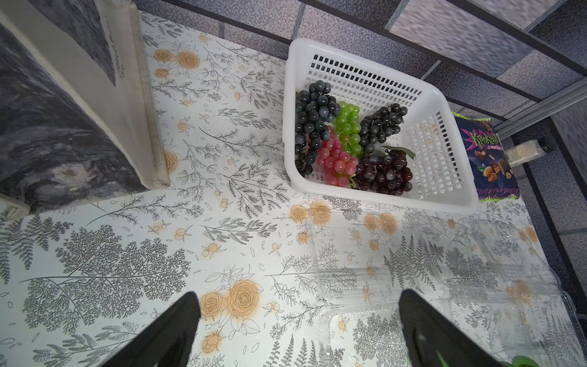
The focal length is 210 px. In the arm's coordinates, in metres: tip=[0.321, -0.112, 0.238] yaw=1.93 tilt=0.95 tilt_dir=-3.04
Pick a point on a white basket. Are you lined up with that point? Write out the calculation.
White basket: at (367, 84)
Going straight down, the gripper lands at: (243, 289)
Offset right in the picture ≈ 0.205 m
Offset up in the picture ≈ 0.348 m
Picture right, in the arm's axes = (cos(yaw), sin(yaw)) = (cos(1.93), sin(1.93)) = (-0.352, 0.936)
Picture up, in the arm's axes = (-sin(yaw), cos(yaw)) = (-0.936, -0.352)
Move = offset right · picture right + offset up · picture up = 0.205 · (-0.352, 0.936) + 0.348 · (-0.936, -0.352) = (-0.398, 0.069) m
Goal = tip + move = (0.321, -0.112) + (-0.398, 0.069) = (-0.077, -0.043) m
Length of the move = √((-0.398)² + 0.069²) = 0.404 m
Lined up (within 0.02 m)? 0.404 ≥ 0.02, so no
